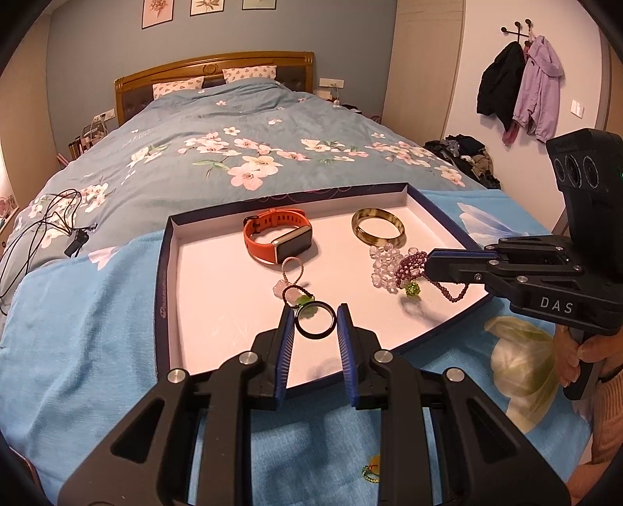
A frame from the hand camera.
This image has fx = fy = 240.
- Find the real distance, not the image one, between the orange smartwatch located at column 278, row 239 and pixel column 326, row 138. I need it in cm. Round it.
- 76 centimetres
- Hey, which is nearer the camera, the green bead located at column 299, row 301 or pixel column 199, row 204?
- The green bead located at column 299, row 301
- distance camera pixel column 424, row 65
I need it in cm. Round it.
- 150 centimetres
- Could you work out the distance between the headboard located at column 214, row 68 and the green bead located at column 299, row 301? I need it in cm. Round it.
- 214 centimetres
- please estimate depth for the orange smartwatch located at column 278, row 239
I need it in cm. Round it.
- 20 centimetres
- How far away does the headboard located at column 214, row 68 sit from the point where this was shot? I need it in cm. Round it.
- 142 centimetres
